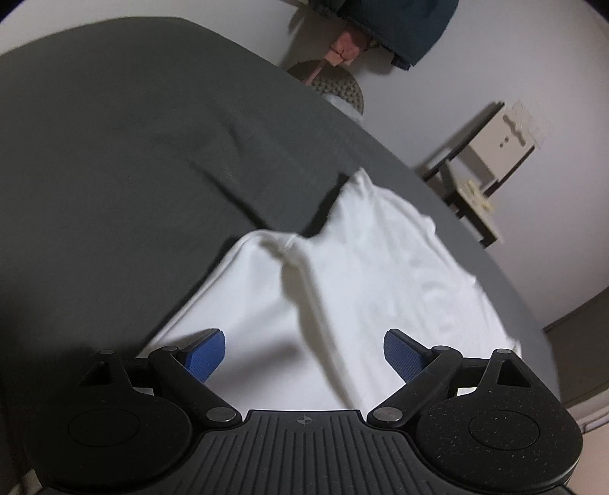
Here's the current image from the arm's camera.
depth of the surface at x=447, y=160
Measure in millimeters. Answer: 1345 mm.
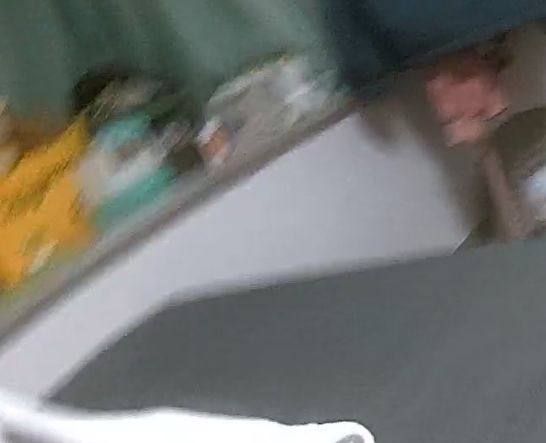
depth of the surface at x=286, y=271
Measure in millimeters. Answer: 1348 mm.
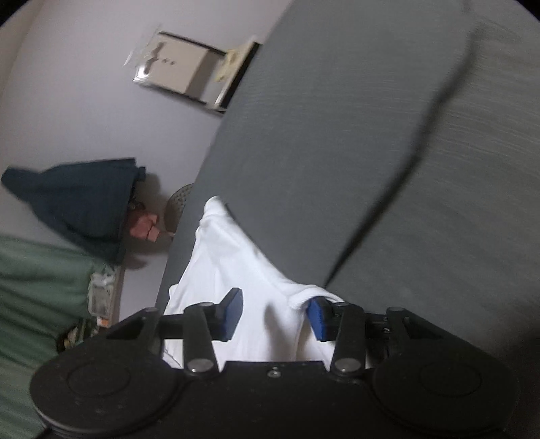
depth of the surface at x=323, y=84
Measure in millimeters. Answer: 203 mm.
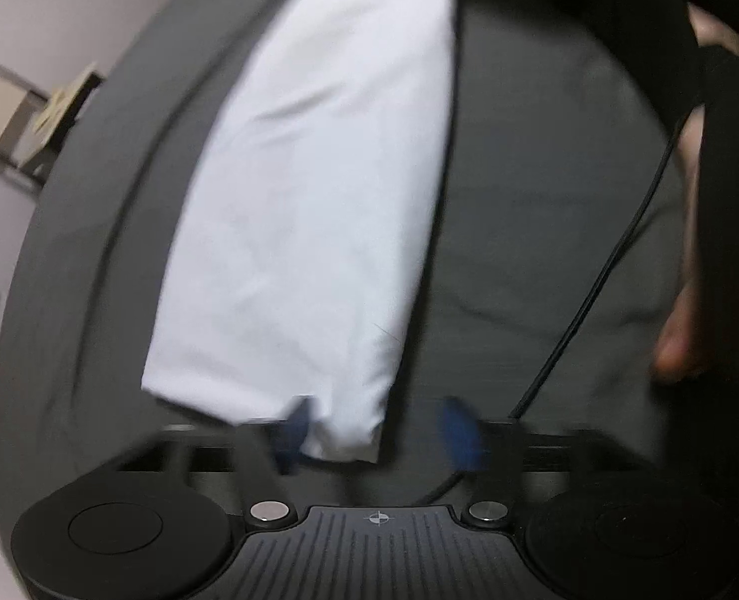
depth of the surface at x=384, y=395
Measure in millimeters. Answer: 165 mm.
